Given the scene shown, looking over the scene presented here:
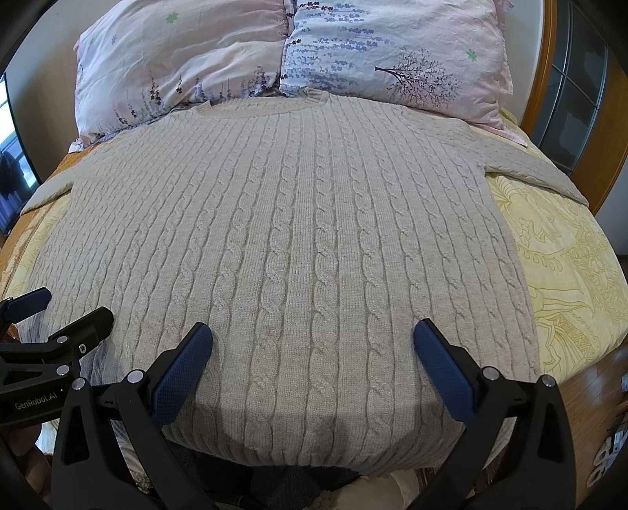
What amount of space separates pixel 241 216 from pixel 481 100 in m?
0.42

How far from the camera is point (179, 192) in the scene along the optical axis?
0.577 ft

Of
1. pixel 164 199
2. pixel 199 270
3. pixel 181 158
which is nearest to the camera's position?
pixel 199 270

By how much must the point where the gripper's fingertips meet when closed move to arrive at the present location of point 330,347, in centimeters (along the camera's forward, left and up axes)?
(-2.7, -0.7, -0.4)

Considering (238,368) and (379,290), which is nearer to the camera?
(238,368)

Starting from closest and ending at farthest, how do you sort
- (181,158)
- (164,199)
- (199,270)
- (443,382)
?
(443,382) < (199,270) < (164,199) < (181,158)

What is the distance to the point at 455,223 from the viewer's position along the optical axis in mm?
150

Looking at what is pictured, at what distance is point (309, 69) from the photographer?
0.944 ft

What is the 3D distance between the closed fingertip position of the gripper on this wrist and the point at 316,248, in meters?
0.04

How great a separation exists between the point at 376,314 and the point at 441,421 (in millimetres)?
63

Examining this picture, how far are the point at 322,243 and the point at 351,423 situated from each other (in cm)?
9.6

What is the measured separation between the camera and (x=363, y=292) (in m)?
0.12

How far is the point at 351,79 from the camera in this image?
29.0 centimetres

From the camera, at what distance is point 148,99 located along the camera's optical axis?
0.29 meters

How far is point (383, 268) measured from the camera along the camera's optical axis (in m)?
0.13

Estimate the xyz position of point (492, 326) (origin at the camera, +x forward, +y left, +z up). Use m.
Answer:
(0.103, -0.099, -0.039)

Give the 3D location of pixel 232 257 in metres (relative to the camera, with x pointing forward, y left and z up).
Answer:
(0.133, 0.046, -0.001)

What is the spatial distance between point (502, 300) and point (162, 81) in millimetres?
541

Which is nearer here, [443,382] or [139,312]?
[443,382]

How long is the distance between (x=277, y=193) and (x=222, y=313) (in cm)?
9.4

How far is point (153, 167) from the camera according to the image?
211 mm

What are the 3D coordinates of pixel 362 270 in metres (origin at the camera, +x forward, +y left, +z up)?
(0.128, -0.027, -0.008)

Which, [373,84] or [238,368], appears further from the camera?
[373,84]

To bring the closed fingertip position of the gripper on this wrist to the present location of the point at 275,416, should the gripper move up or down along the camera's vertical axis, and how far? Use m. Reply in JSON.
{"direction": "down", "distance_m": 0.030}

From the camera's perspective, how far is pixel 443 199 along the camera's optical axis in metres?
0.17

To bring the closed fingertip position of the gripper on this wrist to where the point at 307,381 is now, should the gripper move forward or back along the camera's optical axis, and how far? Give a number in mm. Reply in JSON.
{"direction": "back", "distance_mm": 36}

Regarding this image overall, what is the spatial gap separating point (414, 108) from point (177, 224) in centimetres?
39.0
